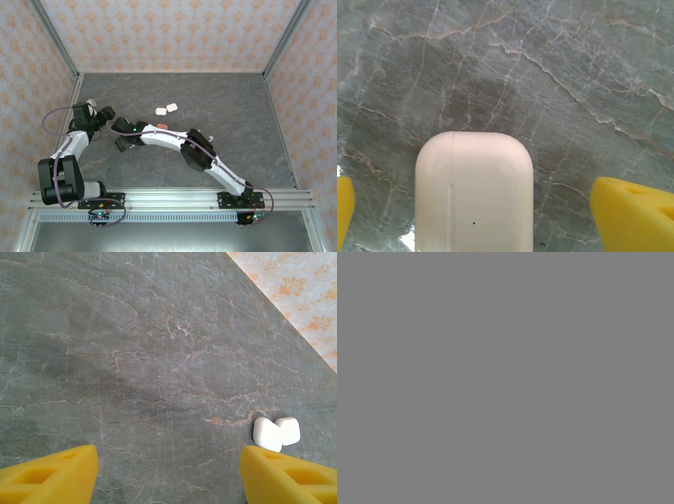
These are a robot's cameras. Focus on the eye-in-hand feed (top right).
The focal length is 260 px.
Depth estimate for the closed white charging case @ (474, 166), please. [cm] Tell me briefly.
9.1 centimeters from the camera.
Where do I need to move, side to side and up and down, to be pointing at the closed white charging case @ (474, 166), in cm? Answer in a sentence.
0.1 centimeters right and 0.9 centimeters up should do it.
